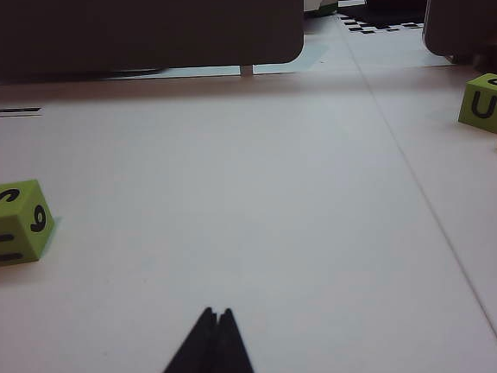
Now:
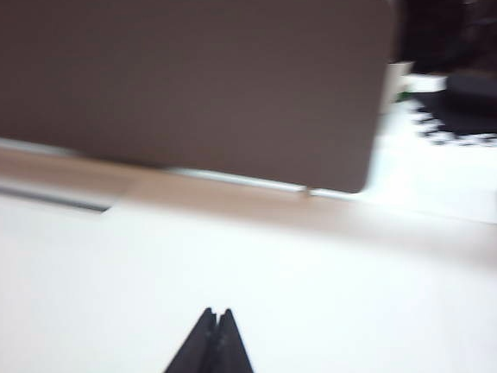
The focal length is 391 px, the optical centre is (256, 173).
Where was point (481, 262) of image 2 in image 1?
[413, 87]
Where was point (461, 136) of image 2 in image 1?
[386, 26]
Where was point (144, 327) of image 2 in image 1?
[86, 169]
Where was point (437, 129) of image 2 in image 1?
[363, 25]
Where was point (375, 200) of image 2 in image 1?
[311, 70]
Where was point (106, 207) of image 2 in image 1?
[36, 109]
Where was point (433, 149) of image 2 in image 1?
[361, 37]
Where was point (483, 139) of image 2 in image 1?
[405, 26]
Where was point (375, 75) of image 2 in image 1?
out of view
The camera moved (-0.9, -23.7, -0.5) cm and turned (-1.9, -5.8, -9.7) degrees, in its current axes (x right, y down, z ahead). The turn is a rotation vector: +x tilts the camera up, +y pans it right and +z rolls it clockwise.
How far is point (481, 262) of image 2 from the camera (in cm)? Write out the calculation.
Same point in image 1: (413, 87)
Lens distortion: small
Corrected for the turn = (413, 87) rotated by (1.9, 5.8, 9.7) degrees = (477, 102)
Disparity in y = 102 - 262 = -160 px
Pixels from centre = 102 - 173 = -71 px
Depth = (focal length * move down - pixels from centre * move ahead) / disparity = (391 * (-23.7) - (-71) * (-0.5)) / (-160) = (-9266.7 - 35.5) / (-160) = -9302.2 / (-160) = 58.1 cm
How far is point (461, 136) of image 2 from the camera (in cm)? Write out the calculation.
Same point in image 1: (386, 26)
Lens distortion: small
Corrected for the turn = (386, 26) rotated by (1.9, 5.8, 9.7) degrees = (459, 33)
Disparity in y = 33 - 136 = -103 px
Pixels from centre = 33 - 173 = -140 px
Depth = (focal length * move down - pixels from centre * move ahead) / disparity = (391 * (-23.7) - (-140) * (-0.5)) / (-103) = (-9266.7 - 70) / (-103) = -9336.7 / (-103) = 90.6 cm
